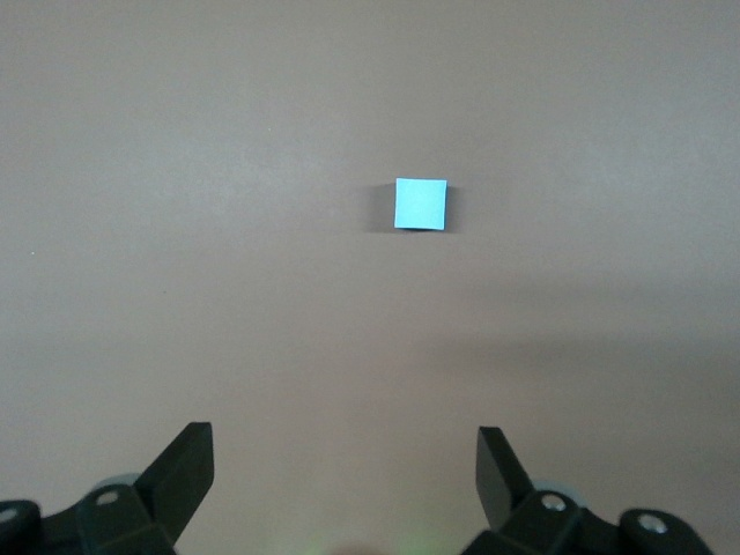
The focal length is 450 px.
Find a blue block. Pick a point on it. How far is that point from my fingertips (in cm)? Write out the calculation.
Where the fingertips would meet: pixel (345, 451), depth ≈ 16.4 cm
Blue block: pixel (420, 197), depth ≈ 54.8 cm
Ahead = object depth − fingertip depth = 54.8 − 16.4 = 38.4 cm
Right of the fingertips ≈ 6.7 cm
Down from the fingertips ≈ -16.7 cm
Straight-line distance = √(ahead² + right² + down²) = √(38.4² + 6.7² + (-16.7)²) = 42.4 cm
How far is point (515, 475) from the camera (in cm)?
11.8
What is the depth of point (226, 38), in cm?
59.1
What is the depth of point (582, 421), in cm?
62.9
